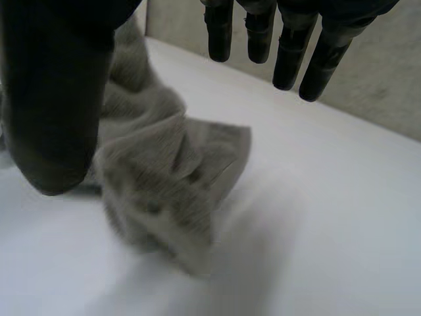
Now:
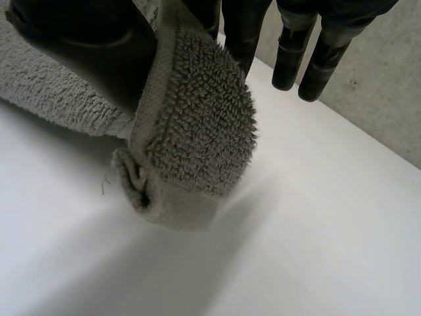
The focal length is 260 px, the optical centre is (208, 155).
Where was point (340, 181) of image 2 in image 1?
[398, 197]
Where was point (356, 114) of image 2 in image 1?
[390, 120]
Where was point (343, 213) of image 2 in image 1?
[414, 231]
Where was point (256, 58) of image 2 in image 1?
hidden
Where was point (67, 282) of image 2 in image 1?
out of view
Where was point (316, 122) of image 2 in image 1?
[354, 138]
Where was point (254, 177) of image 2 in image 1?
[317, 212]
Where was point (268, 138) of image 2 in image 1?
[315, 168]
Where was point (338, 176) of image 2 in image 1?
[394, 191]
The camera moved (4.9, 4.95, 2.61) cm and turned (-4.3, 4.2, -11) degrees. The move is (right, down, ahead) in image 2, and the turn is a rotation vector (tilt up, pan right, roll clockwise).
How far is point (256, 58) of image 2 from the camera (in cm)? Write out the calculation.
Same point in image 1: hidden, so can't triangulate
Depth by eye ~ 71.3 cm
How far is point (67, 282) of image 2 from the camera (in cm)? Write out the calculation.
Same point in image 1: out of view, so can't triangulate
Depth by eye ~ 20.9 cm
